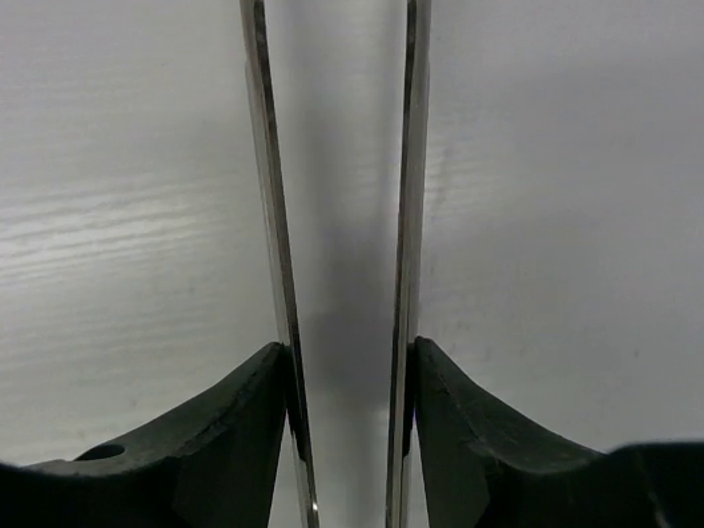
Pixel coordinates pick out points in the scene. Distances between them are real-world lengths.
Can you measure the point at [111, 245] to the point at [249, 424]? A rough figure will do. ~9 centimetres
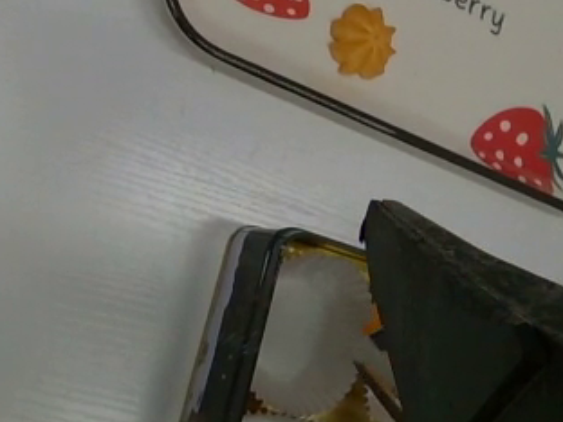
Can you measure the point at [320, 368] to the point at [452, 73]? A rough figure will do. ~20 centimetres
